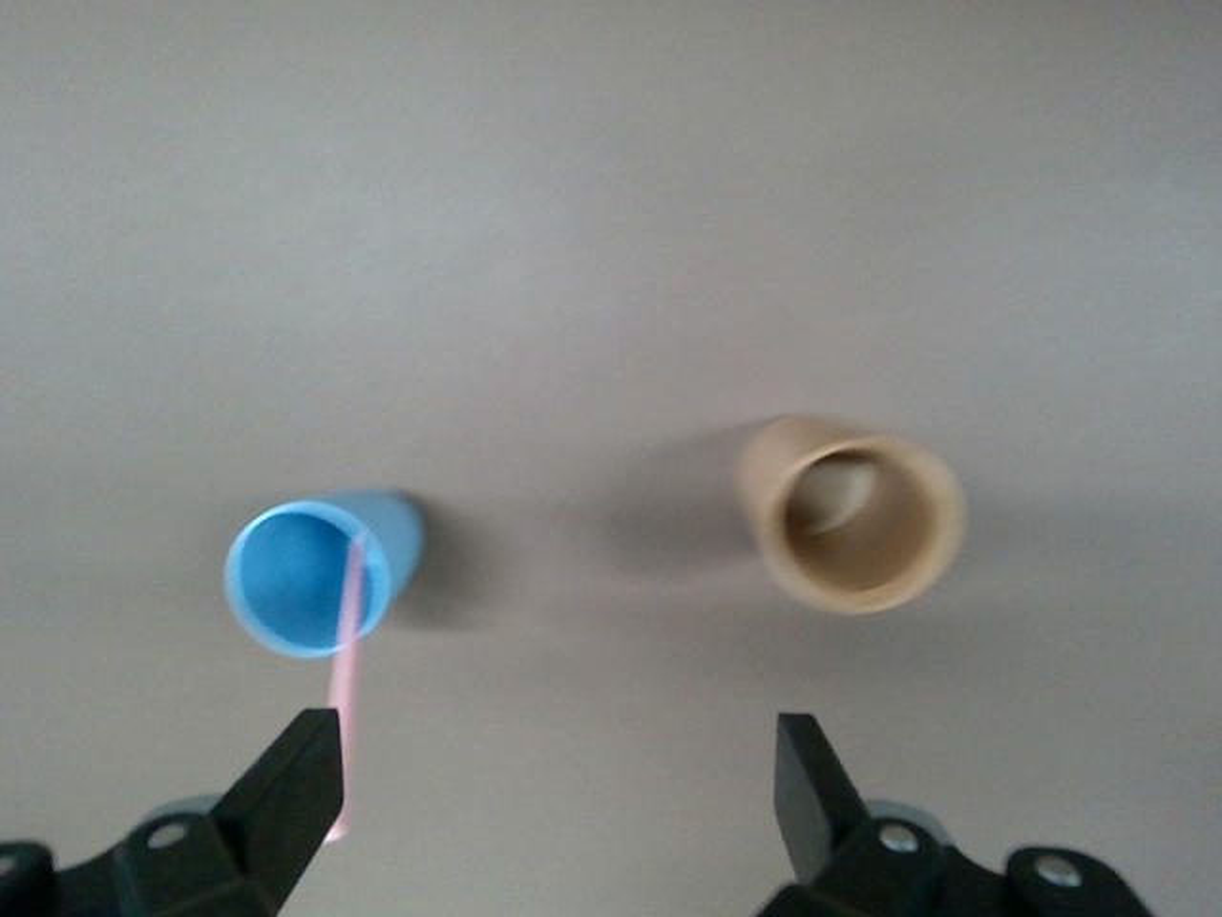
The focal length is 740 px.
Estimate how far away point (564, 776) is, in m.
0.490
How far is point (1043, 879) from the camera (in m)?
0.094
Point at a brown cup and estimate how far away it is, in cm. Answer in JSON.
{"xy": [854, 511], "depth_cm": 44.4}
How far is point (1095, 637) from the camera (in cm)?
45.7
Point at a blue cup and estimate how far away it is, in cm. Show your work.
Pixel: (287, 562)
Opposite edges: (324, 495), (324, 654)
Size in pixels = 654 - 495 = 159 px
Real size ~ 8.4 cm
Distance from the camera = focal length * real size / size in pixels = 740 * 8.4 / 159 = 39.1 cm
